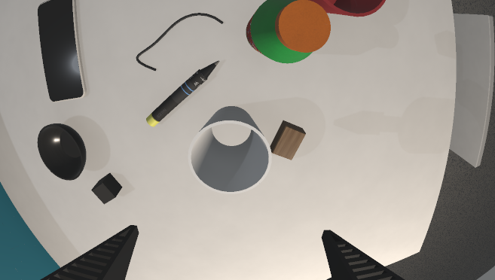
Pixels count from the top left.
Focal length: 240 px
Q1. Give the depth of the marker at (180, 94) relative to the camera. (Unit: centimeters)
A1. Approximately 28.0cm.

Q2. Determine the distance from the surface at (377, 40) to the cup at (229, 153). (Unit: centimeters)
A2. Approximately 25.0cm.

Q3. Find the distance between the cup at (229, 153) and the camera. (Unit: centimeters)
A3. Approximately 30.9cm.

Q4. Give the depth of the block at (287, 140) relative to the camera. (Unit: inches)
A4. Approximately 12.0in.

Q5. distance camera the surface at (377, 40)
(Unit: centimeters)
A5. Approximately 27.4cm.

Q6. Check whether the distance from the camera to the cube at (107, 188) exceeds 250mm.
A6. Yes.

